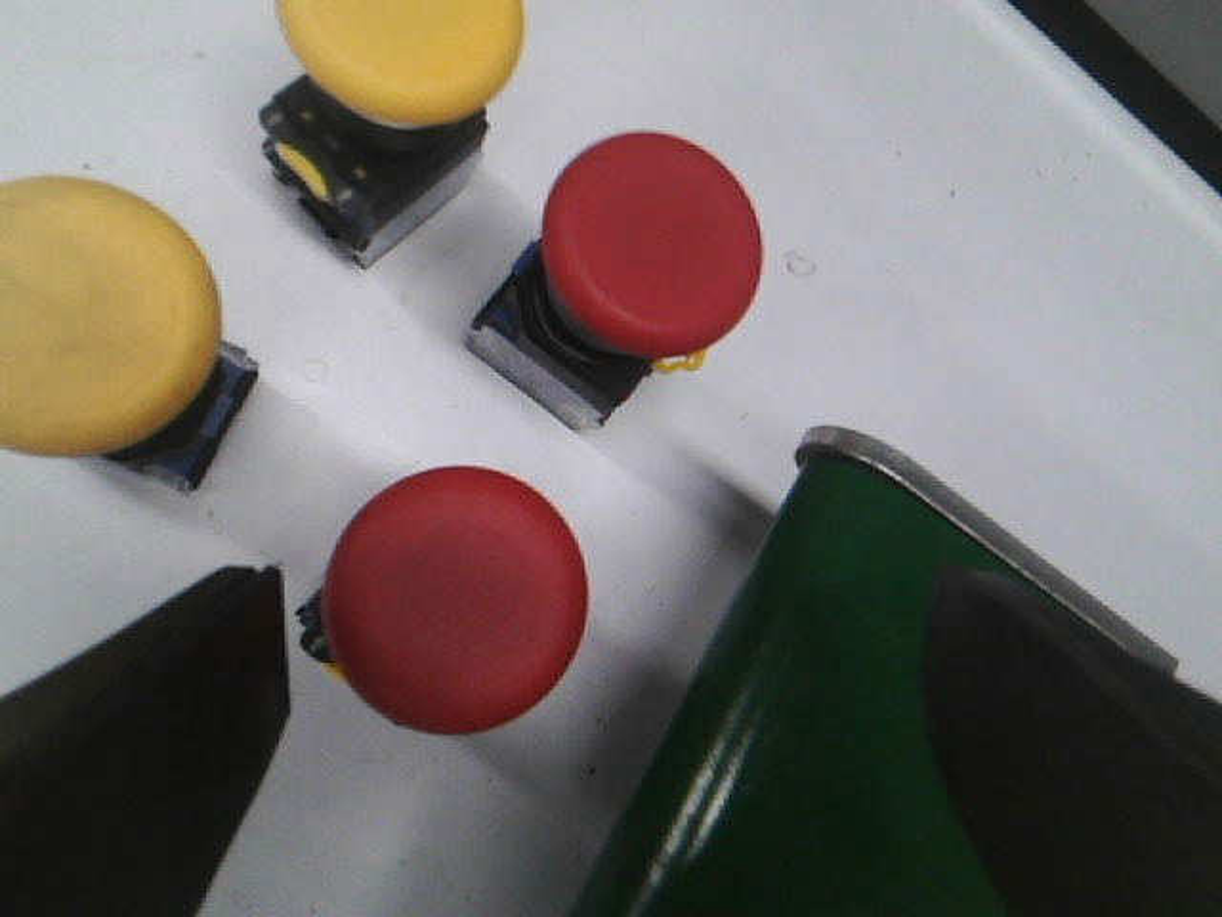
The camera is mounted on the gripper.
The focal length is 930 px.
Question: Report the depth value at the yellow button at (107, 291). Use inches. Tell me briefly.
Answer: Looking through the camera, the yellow button at (107, 291) is about 5.0 in away.

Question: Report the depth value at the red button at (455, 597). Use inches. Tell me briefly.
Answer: Looking through the camera, the red button at (455, 597) is about 5.4 in away.

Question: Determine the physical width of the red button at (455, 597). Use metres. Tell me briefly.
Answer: The span of the red button at (455, 597) from edge to edge is 0.038 m.

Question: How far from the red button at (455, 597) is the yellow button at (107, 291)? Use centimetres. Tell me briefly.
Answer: From the yellow button at (107, 291) to the red button at (455, 597) it is 6.3 cm.

